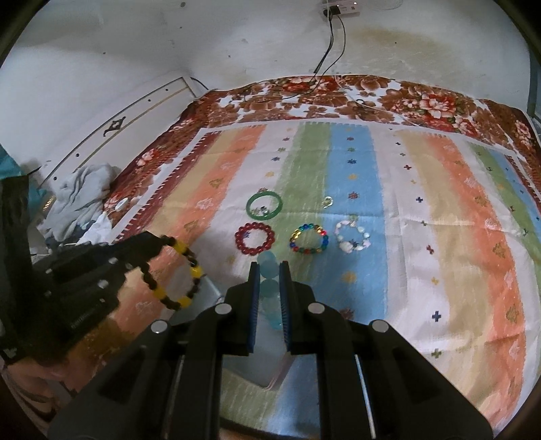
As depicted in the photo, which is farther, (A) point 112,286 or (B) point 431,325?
(B) point 431,325

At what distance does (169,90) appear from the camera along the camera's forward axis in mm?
953

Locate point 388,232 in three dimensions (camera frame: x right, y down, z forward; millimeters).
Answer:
(202, 23, 315)

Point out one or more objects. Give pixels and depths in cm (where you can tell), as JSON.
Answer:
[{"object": "small ring", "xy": [327, 201]}, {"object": "multicoloured bead bracelet", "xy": [308, 238]}, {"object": "red bead bracelet", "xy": [254, 238]}, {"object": "white shell bracelet", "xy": [352, 236]}, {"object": "flowered blanket", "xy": [338, 98], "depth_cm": 74.0}, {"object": "pale aqua bead bracelet", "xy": [269, 271]}]

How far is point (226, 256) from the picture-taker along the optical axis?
1.162 ft

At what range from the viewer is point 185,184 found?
0.547 m

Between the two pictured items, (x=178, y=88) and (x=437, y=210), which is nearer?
(x=437, y=210)

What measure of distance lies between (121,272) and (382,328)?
0.158 meters

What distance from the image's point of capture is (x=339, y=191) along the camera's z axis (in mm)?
406

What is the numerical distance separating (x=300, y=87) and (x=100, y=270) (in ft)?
3.429

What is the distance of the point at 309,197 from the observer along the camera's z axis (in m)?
0.413

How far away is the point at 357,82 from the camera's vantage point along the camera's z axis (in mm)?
745

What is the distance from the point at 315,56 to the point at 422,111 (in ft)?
1.899

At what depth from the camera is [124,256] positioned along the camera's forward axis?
0.126 m

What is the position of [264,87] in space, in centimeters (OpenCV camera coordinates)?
(-3.3, -69.0, 93.6)

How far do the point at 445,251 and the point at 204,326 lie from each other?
1.232 ft

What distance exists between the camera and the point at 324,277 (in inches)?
11.52

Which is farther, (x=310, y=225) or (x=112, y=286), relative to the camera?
(x=310, y=225)
